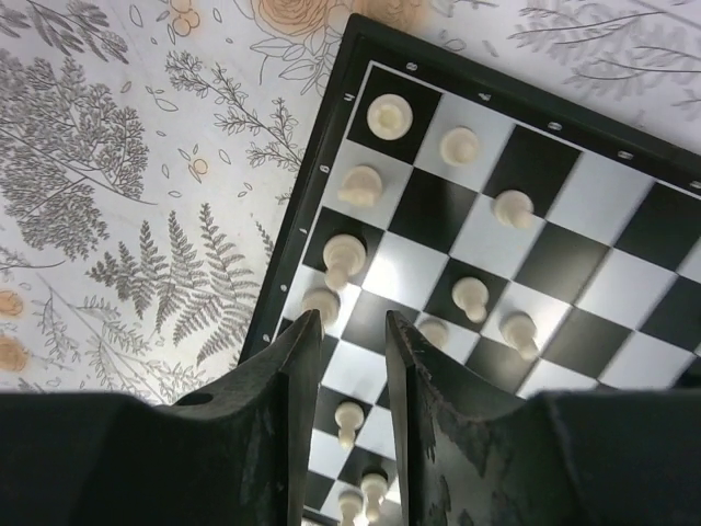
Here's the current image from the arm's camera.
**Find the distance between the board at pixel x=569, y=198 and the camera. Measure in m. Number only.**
0.184

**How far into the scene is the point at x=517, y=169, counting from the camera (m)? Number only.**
0.182

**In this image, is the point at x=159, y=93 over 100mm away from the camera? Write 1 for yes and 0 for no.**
1

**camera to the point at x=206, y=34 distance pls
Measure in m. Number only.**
0.192

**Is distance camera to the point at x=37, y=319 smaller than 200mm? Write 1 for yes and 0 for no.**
0

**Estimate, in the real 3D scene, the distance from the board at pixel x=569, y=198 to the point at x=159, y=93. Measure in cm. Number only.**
19.5

